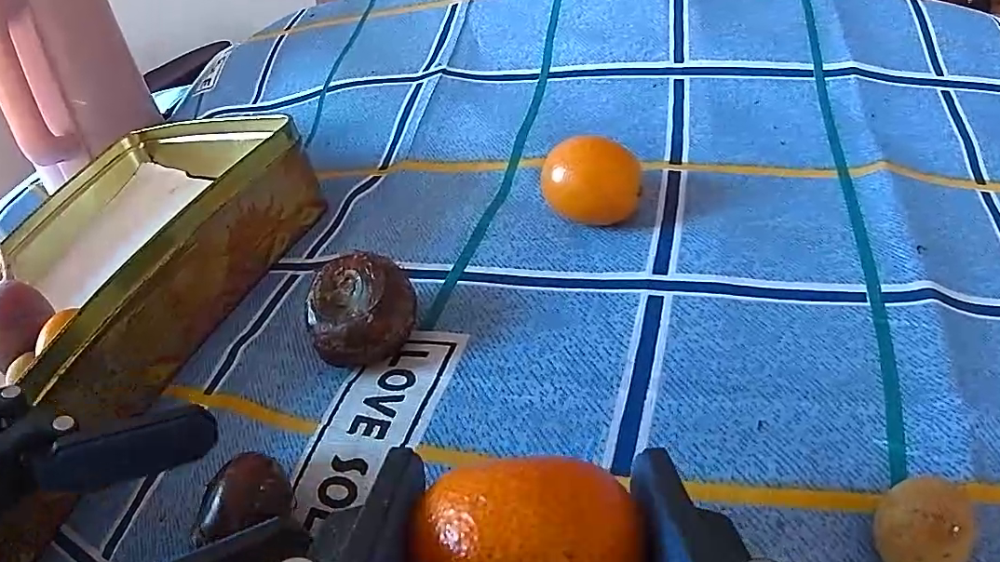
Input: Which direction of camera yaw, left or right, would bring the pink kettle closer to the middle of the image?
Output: Left.
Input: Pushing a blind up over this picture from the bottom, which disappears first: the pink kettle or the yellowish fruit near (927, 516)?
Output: The yellowish fruit.
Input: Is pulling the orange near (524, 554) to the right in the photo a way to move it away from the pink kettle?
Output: Yes.
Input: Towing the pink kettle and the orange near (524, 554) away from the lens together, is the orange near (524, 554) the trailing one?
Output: Yes.
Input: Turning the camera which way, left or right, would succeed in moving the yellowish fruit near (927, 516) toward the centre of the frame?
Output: Right.
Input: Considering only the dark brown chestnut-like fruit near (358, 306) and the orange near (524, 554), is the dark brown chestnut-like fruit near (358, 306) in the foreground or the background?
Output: The background.
